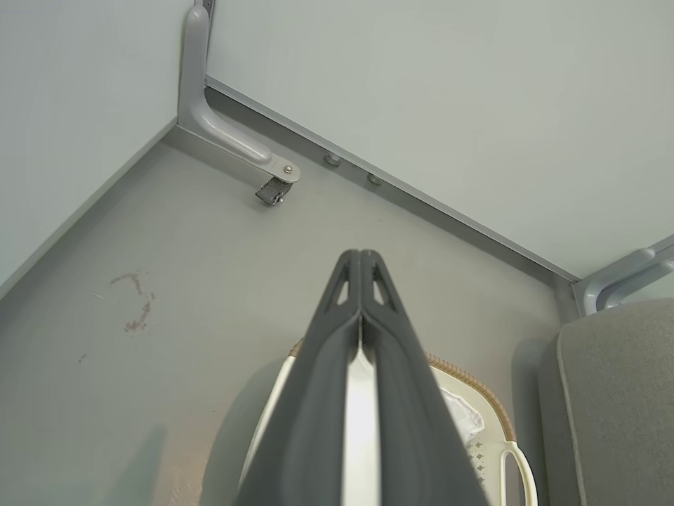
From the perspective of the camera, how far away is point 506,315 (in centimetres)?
73.0

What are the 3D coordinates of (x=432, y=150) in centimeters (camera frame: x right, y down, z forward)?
(17.8, -19.1, 62.3)

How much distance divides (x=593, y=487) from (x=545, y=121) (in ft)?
1.755

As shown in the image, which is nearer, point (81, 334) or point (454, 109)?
point (81, 334)

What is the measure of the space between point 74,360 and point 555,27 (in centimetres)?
74.1

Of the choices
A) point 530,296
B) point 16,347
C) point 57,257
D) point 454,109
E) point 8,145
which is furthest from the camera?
point 530,296

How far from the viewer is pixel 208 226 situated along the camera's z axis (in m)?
0.553

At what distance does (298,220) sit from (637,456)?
0.588m

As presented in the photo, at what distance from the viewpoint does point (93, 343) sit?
1.368ft

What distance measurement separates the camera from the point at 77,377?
396mm

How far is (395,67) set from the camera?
0.525m

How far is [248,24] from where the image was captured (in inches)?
20.67

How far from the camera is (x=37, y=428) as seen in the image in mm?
360

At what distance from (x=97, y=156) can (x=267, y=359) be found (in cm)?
32.6

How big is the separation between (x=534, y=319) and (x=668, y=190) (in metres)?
0.357

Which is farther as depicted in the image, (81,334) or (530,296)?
(530,296)

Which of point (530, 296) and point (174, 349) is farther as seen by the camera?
point (530, 296)

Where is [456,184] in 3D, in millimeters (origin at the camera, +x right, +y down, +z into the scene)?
(237, -136, 667)

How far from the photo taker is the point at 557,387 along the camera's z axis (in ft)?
1.790

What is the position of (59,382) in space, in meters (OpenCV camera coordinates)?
(-0.309, 0.145, 0.387)

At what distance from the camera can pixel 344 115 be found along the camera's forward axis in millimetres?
610

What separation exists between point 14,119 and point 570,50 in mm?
635

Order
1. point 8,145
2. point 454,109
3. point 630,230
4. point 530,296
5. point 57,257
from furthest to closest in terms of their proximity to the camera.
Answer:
point 530,296, point 630,230, point 454,109, point 57,257, point 8,145
